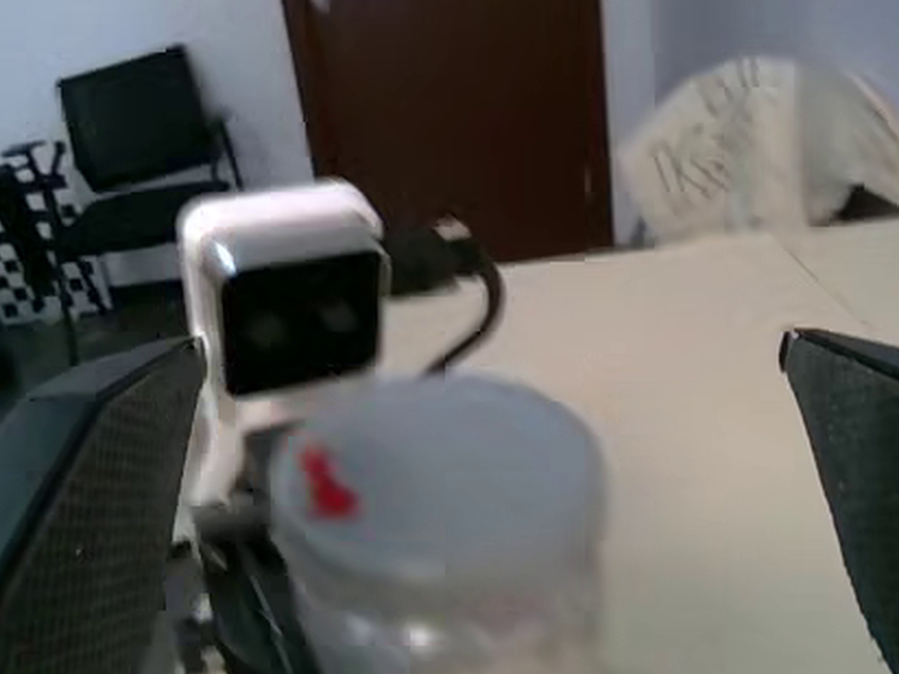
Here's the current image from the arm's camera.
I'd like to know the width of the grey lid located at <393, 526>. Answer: Approximately 5.3 cm.
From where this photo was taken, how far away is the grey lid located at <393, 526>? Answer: Estimated at 12.6 cm.
